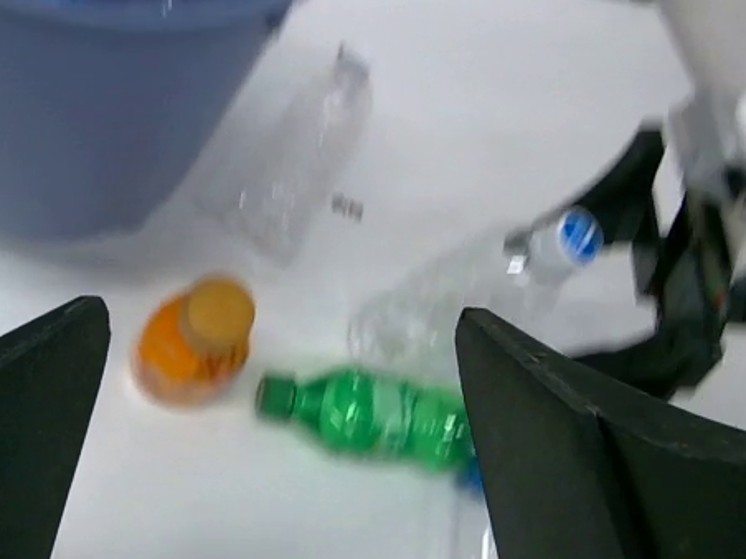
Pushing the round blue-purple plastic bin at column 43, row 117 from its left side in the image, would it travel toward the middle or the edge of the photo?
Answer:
The middle
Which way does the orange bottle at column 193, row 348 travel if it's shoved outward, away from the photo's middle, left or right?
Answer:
Left
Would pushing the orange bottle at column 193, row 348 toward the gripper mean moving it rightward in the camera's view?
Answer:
Yes
